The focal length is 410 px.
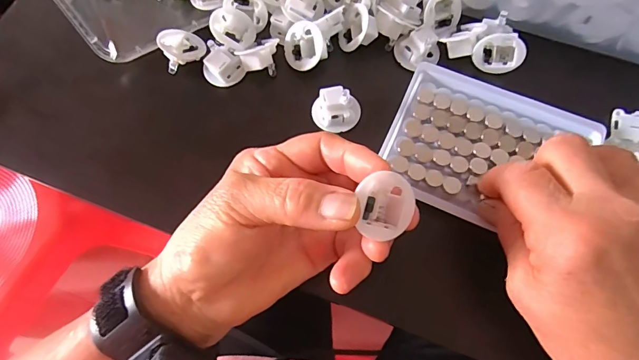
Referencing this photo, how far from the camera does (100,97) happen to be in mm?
307

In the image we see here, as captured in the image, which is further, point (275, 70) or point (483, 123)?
point (275, 70)

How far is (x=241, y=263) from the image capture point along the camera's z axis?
20.5cm

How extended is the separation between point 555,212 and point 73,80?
33.6 cm

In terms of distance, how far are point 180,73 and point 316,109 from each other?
110mm

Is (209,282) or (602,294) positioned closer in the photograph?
(602,294)

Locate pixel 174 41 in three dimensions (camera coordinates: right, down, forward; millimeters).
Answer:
(-106, -101, 297)

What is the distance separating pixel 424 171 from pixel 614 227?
0.112 metres

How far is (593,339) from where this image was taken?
167 millimetres

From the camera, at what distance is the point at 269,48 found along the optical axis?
288mm

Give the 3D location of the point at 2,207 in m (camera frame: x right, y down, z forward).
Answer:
(-0.434, 0.038, 0.556)

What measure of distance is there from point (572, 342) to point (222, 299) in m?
0.163

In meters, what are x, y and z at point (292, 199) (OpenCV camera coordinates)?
(-0.012, 0.009, 0.184)

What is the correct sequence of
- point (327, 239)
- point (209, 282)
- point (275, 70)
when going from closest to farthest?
point (209, 282)
point (327, 239)
point (275, 70)

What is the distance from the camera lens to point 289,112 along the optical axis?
1.001 ft

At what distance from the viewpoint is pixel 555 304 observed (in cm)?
17.5

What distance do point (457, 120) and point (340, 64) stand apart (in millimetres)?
97

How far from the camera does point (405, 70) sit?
29.3cm

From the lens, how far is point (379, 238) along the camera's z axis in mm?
194

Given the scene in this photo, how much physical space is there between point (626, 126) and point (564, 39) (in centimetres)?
7.8

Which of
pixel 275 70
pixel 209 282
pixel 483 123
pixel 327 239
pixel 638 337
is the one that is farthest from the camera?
pixel 275 70

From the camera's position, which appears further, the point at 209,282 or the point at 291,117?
the point at 291,117

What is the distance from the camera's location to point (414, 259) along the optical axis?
309 mm
